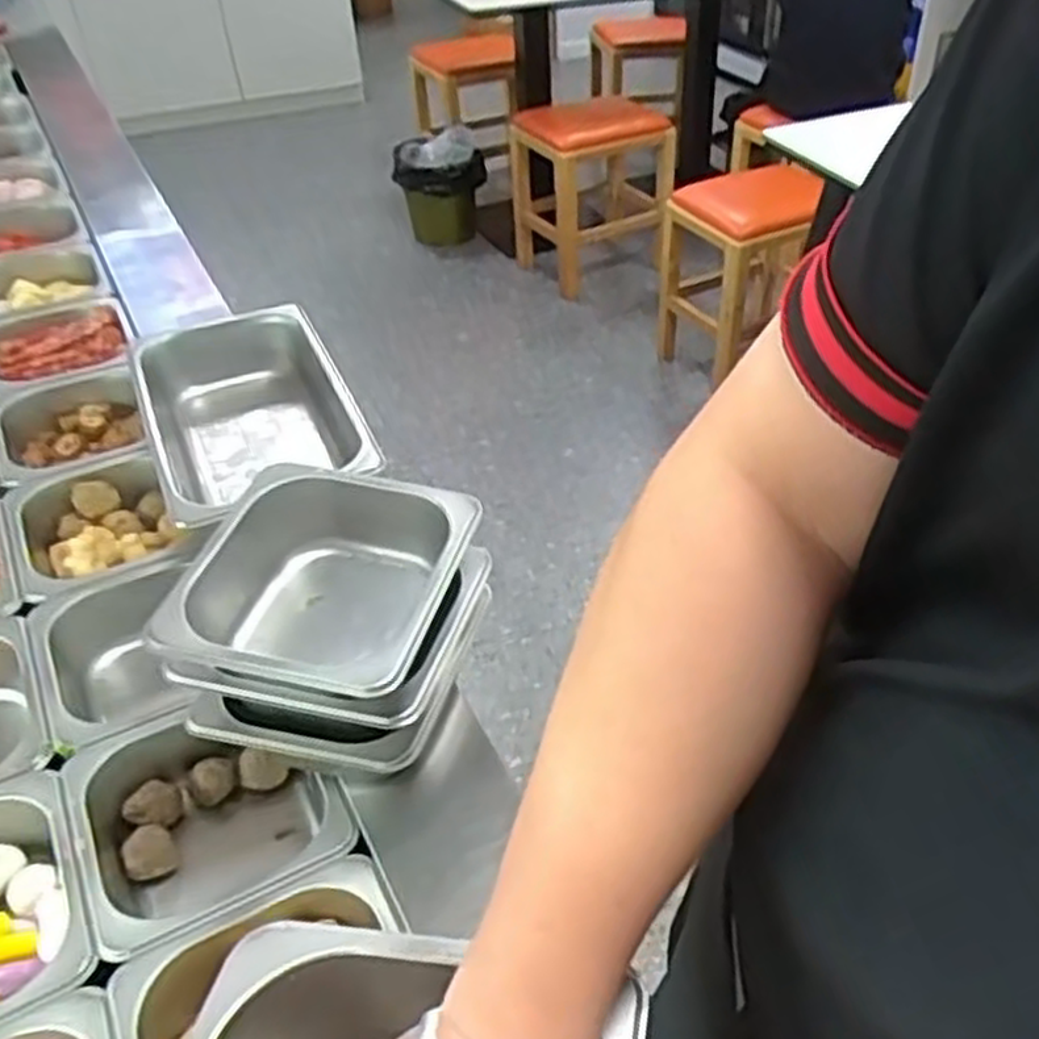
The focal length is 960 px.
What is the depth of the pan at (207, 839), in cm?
69.2
